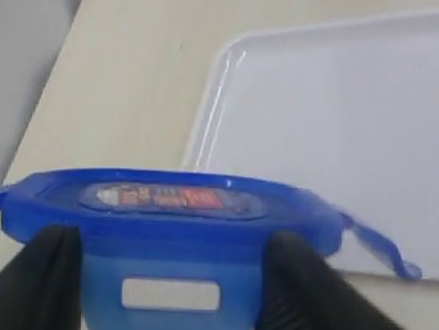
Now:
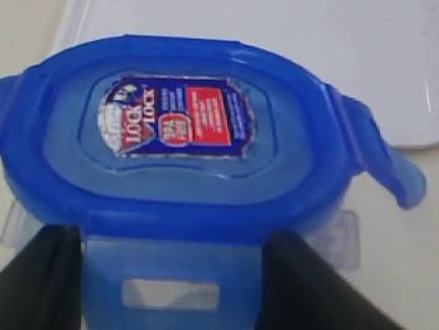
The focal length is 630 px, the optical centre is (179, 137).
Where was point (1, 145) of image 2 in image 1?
moved
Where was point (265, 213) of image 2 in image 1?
moved
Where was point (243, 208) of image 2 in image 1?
moved
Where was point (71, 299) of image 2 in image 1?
on the gripper
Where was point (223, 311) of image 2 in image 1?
moved
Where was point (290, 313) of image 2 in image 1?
on the gripper
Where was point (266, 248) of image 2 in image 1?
on the gripper
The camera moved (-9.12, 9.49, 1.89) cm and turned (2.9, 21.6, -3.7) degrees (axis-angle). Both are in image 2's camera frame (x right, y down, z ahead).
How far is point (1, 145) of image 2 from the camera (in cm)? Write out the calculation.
In image 1: it moved, so can't triangulate
Depth ≈ 13.2 cm
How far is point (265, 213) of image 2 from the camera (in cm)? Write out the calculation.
In image 1: it moved, so can't triangulate
Depth ≈ 12.0 cm
